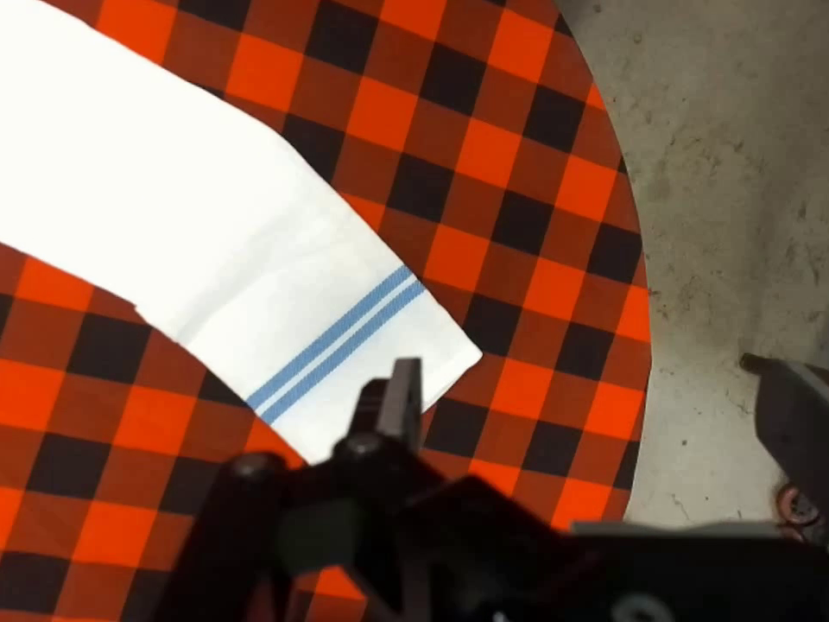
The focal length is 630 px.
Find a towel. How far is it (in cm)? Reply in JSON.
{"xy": [85, 158], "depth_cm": 38.5}
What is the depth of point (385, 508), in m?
0.101
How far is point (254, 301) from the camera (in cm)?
41.3
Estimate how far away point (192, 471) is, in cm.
42.2
